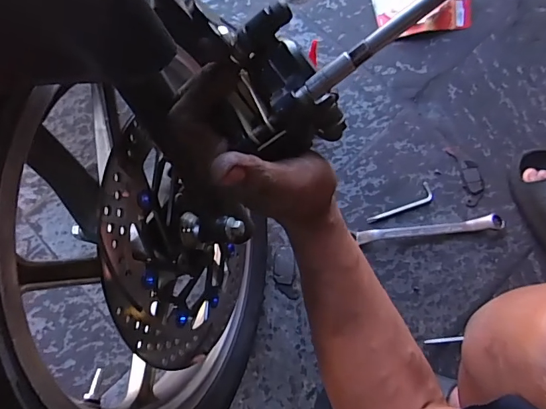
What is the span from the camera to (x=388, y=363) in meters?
0.32

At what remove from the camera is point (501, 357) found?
25.1cm

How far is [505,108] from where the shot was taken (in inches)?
29.03

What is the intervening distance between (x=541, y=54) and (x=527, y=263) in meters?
0.39

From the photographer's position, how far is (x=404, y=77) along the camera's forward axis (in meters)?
0.76

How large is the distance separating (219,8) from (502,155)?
1.863 ft

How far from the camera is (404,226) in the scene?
673 millimetres

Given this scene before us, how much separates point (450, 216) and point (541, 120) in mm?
247

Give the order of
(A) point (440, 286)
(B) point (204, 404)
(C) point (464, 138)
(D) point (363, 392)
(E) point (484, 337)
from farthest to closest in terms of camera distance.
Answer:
(C) point (464, 138) → (A) point (440, 286) → (B) point (204, 404) → (D) point (363, 392) → (E) point (484, 337)

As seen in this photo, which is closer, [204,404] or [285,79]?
[285,79]

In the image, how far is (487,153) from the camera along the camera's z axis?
27.96 inches

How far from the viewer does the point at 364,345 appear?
321mm

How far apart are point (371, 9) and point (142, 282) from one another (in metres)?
0.69

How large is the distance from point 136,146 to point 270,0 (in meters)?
0.58

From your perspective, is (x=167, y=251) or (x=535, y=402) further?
(x=167, y=251)

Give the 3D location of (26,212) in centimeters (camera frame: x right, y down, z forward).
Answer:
(-39.3, 1.2, 67.6)

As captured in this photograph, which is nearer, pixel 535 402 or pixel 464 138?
pixel 535 402

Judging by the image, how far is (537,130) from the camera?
2.365 ft

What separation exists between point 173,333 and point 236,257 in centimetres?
13.7

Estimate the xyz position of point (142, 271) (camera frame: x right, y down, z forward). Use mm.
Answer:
(-104, 54, 339)

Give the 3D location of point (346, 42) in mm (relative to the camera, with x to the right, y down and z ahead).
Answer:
(134, -293, 767)

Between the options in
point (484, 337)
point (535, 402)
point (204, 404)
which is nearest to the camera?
point (535, 402)

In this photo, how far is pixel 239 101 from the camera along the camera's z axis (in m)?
0.26
